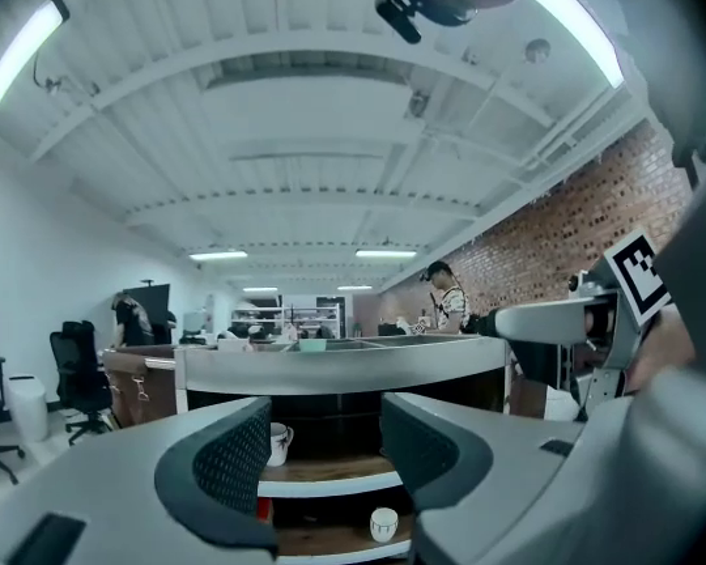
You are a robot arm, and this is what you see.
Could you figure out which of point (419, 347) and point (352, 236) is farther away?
point (352, 236)
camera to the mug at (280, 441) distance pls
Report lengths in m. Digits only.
0.37
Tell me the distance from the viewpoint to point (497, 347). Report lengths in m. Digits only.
0.42
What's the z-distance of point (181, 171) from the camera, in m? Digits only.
1.70
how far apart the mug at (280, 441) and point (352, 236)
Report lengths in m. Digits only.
3.98
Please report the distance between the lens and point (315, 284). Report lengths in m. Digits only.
5.21
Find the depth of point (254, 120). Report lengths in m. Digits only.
1.15
